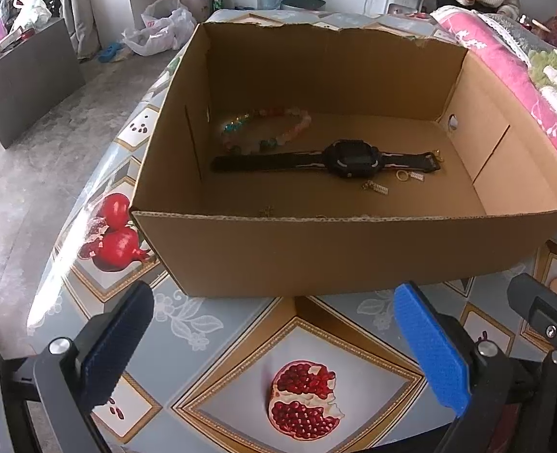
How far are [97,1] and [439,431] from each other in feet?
6.607

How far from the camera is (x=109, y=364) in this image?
0.069 metres

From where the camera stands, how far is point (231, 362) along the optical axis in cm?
19.3

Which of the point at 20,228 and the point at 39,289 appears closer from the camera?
the point at 39,289

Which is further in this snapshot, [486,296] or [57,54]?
[57,54]

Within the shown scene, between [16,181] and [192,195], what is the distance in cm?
116.1

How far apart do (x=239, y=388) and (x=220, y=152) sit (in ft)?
0.728

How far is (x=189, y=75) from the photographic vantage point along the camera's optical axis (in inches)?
8.30

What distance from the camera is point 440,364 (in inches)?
2.75

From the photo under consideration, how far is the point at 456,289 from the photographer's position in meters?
0.215

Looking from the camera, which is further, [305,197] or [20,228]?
[20,228]

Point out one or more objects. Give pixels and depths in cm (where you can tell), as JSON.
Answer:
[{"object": "coloured bead bracelet", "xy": [265, 126]}, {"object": "black watch", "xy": [343, 160], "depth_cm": 27.8}, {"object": "open cardboard box", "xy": [333, 251], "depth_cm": 14.8}]

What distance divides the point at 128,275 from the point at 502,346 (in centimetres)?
32.6

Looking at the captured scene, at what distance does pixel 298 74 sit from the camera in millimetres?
286

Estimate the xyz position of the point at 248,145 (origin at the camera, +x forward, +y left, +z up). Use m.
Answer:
(0.301, 0.031, 0.085)

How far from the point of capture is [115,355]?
7.3 cm

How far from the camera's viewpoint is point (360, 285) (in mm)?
198

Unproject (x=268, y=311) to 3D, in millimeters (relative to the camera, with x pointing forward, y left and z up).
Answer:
(213, 7, -63)
